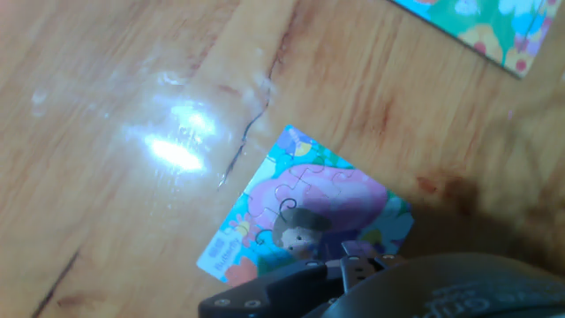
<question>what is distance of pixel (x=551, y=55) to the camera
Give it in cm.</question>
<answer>32.3 centimetres</answer>
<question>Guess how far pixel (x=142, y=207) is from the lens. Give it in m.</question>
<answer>0.282 metres</answer>
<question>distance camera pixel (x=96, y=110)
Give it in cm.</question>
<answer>28.0 centimetres</answer>
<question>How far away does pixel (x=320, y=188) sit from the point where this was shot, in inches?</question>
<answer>11.6 inches</answer>
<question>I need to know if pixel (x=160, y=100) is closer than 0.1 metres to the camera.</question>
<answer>No</answer>
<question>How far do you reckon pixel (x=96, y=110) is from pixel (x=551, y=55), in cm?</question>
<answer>35.2 centimetres</answer>
